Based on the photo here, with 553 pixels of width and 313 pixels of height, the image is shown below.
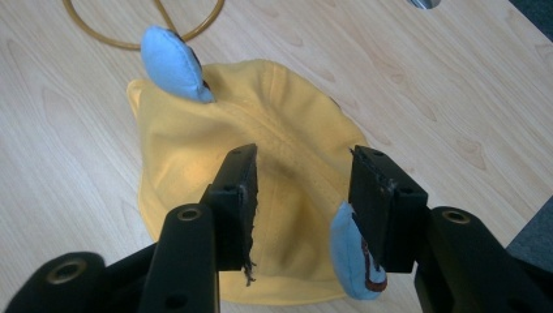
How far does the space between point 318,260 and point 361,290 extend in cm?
6.8

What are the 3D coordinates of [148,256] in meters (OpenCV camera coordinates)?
(-0.030, 0.024, 0.067)

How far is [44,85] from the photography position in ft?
0.813

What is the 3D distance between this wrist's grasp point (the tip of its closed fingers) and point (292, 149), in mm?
19

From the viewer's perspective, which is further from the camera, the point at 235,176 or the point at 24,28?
the point at 24,28

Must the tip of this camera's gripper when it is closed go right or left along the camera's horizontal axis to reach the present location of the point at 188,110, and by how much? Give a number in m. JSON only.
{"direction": "left", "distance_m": 0.051}

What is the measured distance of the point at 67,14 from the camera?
267 mm

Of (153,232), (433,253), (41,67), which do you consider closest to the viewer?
(433,253)

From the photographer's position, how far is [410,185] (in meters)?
0.075

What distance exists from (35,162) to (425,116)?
0.357m

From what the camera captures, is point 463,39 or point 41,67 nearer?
point 41,67

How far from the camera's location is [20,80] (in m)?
0.246

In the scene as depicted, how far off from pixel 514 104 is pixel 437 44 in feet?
0.342

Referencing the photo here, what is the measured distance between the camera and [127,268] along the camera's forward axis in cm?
6.4

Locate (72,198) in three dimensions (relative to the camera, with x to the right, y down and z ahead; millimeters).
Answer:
(-165, 35, 228)

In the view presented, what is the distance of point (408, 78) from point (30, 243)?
369 mm

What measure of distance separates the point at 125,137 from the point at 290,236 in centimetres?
17.7

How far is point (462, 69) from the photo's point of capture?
12.07 inches

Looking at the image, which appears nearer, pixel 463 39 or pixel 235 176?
pixel 235 176

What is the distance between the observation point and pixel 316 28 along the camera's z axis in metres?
0.298

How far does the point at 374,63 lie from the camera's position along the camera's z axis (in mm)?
295

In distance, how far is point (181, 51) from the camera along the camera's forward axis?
10.2 centimetres

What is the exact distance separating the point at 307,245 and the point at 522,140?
282mm

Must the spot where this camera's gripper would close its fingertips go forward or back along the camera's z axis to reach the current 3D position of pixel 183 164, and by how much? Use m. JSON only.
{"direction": "forward", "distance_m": 0.047}

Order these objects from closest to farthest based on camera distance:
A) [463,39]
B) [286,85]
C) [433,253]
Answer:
[433,253] → [286,85] → [463,39]

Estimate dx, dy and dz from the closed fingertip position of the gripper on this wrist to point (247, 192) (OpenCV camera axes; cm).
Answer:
(-1.7, 0.4, -3.0)

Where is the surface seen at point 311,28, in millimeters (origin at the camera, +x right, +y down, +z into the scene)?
(37, -135, 297)
